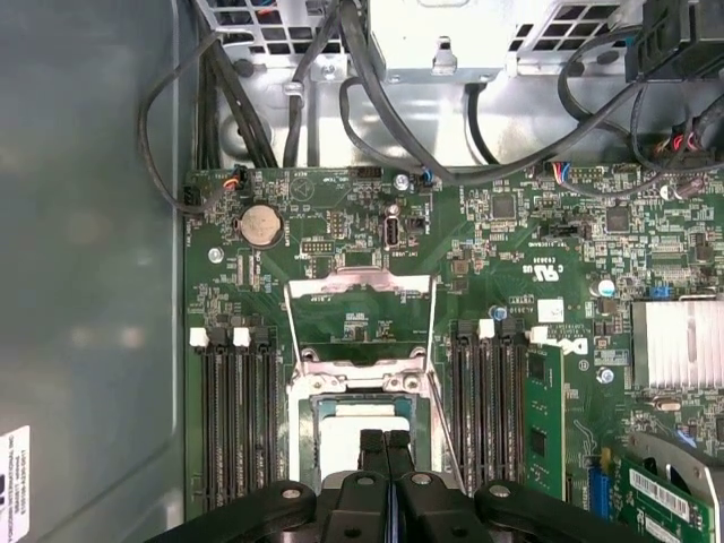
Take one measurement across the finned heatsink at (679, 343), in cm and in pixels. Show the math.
Real span ≈ 4.1 cm
Edge pixels: (679, 301), (679, 387)
Span in pixels = 387 - 301 = 86 px
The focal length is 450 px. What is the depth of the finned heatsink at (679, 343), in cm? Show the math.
Distance = focal length · real span / span in pixels = 450 · 4.1 / 86 = 21.5 cm
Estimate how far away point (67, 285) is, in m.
0.139
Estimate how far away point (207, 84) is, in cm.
24.4
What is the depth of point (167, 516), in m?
0.209
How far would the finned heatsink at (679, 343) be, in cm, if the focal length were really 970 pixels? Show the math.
Distance = focal length · real span / span in pixels = 970 · 4.1 / 86 = 46.2 cm
